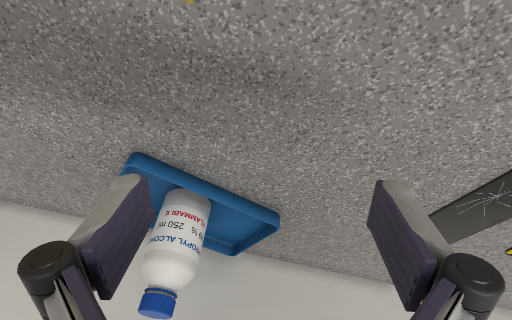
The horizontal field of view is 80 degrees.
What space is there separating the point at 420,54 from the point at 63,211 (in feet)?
1.653

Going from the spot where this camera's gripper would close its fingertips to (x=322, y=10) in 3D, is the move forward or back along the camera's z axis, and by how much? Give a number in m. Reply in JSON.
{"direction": "forward", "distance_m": 0.065}

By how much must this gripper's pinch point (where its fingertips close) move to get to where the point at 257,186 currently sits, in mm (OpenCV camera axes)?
(0, 14, 224)

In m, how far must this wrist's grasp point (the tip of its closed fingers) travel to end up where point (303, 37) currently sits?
0.135

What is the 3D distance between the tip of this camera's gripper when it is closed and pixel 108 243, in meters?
0.062

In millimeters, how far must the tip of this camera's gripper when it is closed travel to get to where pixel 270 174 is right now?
204

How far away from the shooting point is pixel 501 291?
7.9 centimetres

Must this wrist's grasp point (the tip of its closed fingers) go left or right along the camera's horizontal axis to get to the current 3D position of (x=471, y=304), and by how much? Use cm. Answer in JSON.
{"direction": "right", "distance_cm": 5.6}

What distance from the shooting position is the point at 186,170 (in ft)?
1.150

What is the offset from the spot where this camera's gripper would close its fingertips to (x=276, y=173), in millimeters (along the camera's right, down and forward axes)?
(21, -2, 201)

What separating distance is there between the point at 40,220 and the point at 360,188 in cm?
46.1

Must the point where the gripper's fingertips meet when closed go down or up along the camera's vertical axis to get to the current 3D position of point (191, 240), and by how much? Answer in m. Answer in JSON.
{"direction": "down", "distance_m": 0.071}

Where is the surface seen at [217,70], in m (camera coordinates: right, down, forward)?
(-0.031, -0.072, 0.244)

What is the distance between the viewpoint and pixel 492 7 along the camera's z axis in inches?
7.39

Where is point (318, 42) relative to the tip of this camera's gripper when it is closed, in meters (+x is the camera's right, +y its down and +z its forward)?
(0.043, -0.101, 0.082)

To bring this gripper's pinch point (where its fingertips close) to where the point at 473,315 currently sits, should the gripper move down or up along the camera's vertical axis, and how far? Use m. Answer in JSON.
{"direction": "down", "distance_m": 0.025}

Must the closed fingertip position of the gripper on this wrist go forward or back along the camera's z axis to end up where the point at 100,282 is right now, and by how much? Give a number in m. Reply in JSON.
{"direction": "back", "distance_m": 0.036}

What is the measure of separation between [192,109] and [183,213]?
0.128m

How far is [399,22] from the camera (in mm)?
200

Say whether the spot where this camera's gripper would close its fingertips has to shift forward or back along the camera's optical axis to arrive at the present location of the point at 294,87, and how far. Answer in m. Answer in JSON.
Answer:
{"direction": "forward", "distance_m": 0.113}
